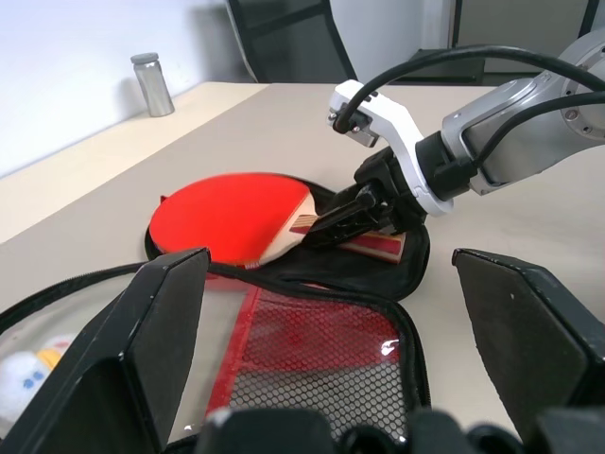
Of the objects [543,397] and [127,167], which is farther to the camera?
[127,167]

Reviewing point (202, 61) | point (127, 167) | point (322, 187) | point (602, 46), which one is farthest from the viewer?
point (202, 61)

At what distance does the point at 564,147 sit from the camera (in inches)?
8.53

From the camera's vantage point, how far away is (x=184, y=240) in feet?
1.11

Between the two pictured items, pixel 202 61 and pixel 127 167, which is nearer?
pixel 127 167

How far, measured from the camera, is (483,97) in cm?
24.0

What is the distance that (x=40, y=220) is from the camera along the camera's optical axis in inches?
17.62

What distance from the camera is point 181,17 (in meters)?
0.84

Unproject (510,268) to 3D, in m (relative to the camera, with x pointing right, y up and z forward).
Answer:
(0.045, -0.008, 0.079)

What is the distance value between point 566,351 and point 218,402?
198 mm

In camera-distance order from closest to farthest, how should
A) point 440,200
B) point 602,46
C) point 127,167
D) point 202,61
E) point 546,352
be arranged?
point 546,352 < point 602,46 < point 440,200 < point 127,167 < point 202,61

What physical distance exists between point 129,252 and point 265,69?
67.2 centimetres

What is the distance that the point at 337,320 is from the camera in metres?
0.25

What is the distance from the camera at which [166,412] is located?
0.232 ft

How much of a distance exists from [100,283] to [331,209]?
20.6cm

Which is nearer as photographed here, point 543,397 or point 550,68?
point 543,397

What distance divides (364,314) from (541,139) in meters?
0.15

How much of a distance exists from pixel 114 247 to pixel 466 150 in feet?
1.10

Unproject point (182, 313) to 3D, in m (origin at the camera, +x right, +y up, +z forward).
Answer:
(-0.025, -0.018, 0.081)

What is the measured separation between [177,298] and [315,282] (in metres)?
0.21

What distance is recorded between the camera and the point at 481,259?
91 millimetres

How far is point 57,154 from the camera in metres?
0.64

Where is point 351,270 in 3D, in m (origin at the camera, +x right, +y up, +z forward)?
(0.040, -0.030, 0.299)
